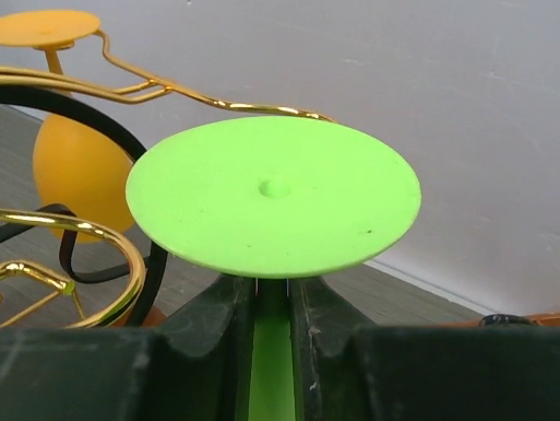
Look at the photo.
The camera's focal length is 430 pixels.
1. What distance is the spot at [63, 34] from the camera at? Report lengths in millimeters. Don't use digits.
Two hundred seventy-eight millimetres
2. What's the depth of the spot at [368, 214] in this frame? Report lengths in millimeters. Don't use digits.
Ninety-nine millimetres
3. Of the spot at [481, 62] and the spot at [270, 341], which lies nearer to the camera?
The spot at [270, 341]
